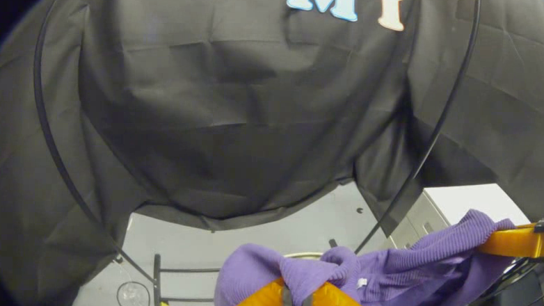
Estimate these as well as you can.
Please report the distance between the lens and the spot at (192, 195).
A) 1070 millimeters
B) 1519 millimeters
A) 1070 millimeters
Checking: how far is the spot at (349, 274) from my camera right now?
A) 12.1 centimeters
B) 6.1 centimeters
A) 12.1 centimeters
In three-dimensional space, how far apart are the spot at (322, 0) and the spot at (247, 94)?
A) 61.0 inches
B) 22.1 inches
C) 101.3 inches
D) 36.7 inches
B) 22.1 inches
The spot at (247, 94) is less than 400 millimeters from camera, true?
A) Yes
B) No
B) No
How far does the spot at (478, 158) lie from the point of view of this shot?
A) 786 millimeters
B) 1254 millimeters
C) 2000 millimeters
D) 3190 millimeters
A) 786 millimeters
